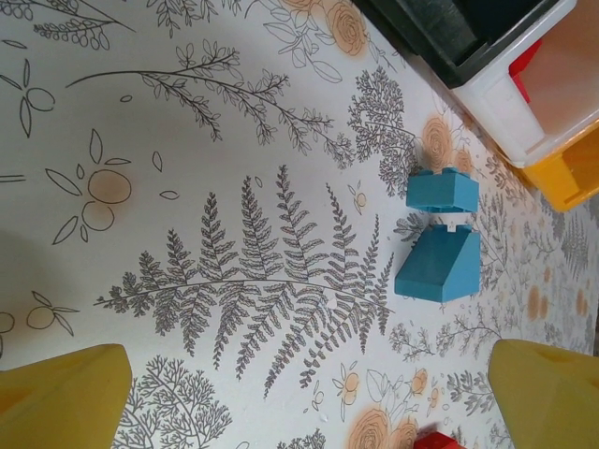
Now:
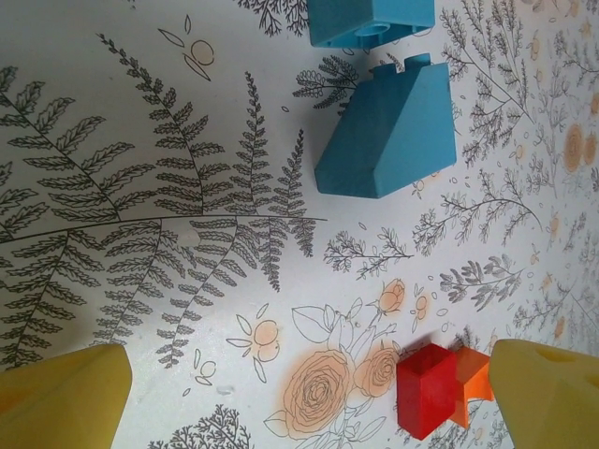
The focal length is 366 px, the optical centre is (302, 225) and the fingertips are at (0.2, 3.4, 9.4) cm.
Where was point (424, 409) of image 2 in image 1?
out of view
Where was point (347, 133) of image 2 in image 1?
[417, 260]
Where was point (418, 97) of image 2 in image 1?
[466, 249]
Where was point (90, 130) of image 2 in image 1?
[310, 229]
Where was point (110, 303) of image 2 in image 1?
[290, 332]
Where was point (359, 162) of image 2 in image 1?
[429, 278]
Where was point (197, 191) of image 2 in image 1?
[342, 275]
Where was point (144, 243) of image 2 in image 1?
[313, 300]
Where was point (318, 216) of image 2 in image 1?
[391, 309]
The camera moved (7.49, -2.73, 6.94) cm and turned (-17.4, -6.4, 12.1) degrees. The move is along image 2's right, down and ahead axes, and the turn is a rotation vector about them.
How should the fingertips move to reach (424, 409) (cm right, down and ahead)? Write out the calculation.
Same point in image 1: out of view, so can't triangulate
Estimated depth ≈ 18.4 cm
Right of the camera ≈ 6.2 cm
Down from the camera ≈ 9.4 cm
From the fingertips = (right, down, depth) - fingertips = (6.2, 9.4, 18.4) - (0.2, 3.4, 9.4) = (6.0, 6.0, 9.0) cm
Is that point where the fingertips would close? no
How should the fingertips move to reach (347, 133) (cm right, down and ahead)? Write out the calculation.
Same point in image 1: (417, 260)
Lens distortion: small
Without the rotation = (417, 260) rotated by (17.4, 6.4, -12.1) degrees = (461, 116)
Shift in x = 461 - 347 = 114 px
Pixels from centre = 461 - 302 = 159 px
Depth = (focal length × move right - pixels from centre × move ahead) / shift = (366 × 7.49 - 159 × 6.94) / 114 = (2741.34 - 1103.46) / 114 = 1637.88 / 114 = 14.4 cm
Right of the camera = (x - centre x) × depth / focal length = (347 - 302) × 14.4 / 366 = 1.8 cm
Down from the camera = (y - centre y) × depth / focal length = (133 - 225) × 14.4 / 366 = -3.6 cm
From the fingertips = (right, down, depth) - fingertips = (1.8, -3.6, 14.4) - (0.2, 3.4, 9.4) = (1.6, -7.0, 5.0) cm
Is that point where the fingertips would close? no
